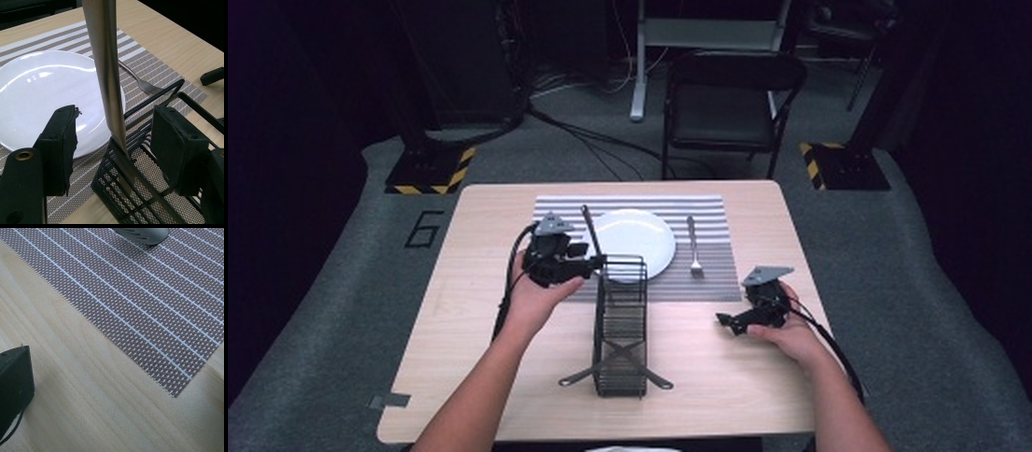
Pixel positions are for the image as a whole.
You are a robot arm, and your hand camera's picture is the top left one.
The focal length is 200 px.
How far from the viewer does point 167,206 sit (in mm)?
115

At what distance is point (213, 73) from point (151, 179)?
227mm

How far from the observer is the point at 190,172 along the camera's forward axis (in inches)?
3.01

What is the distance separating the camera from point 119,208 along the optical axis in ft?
0.669

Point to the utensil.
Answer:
(105,70)

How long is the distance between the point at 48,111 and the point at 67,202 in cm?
12.6

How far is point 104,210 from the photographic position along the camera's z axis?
226mm

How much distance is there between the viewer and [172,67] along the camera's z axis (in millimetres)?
404

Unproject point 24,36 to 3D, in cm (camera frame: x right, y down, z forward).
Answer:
(-17.0, -14.6, 38.2)

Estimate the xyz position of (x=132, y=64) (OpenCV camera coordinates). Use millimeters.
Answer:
(37, -91, 387)

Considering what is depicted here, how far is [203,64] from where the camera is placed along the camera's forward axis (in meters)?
0.430

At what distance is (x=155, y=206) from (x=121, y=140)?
155 millimetres

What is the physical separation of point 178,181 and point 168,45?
0.421 meters

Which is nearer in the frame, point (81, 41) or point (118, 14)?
point (81, 41)

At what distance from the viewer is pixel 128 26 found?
0.466 meters

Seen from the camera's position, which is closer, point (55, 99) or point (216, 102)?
point (55, 99)

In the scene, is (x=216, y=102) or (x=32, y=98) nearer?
(x=32, y=98)

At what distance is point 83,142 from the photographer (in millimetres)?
261
